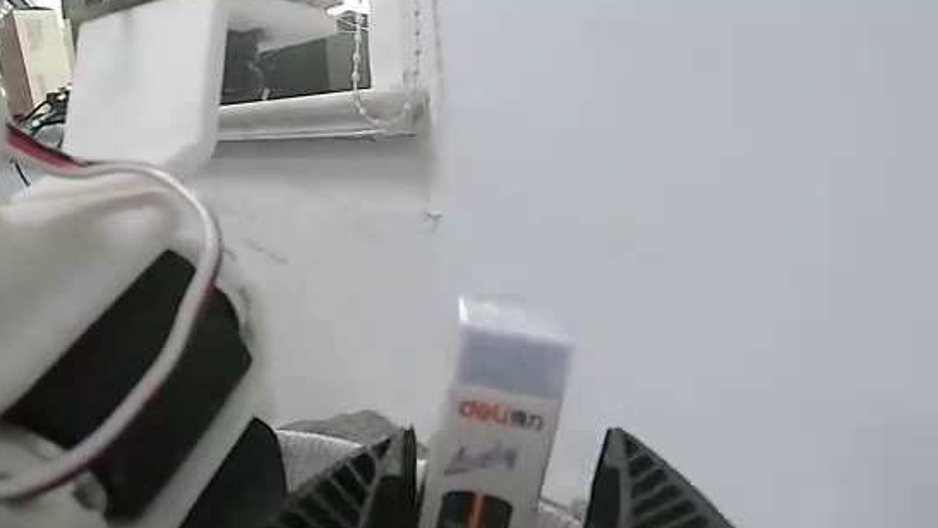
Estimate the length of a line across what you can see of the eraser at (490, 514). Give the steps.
Real span: about 1.7 cm
Edges: (422, 500), (531, 523)
Apparent span = sqrt((531 - 422)^2 + (523 - 500)^2) = 111 px
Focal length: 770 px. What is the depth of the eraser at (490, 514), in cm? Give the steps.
Depth = focal length * real span / apparent span = 770 * 1.7 / 111 = 11.8 cm
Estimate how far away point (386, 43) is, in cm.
55.3
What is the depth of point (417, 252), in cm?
57.4
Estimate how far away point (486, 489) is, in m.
0.115
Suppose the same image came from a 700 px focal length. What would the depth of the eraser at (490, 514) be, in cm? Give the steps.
Depth = focal length * real span / apparent span = 700 * 1.7 / 111 = 10.7 cm
